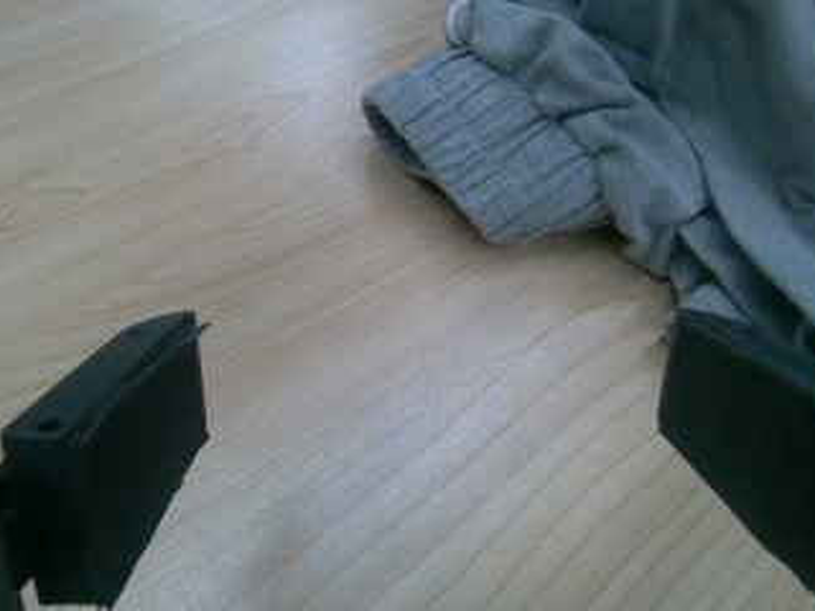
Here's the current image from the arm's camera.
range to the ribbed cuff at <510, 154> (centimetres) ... 19.0
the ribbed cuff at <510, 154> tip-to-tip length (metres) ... 0.078
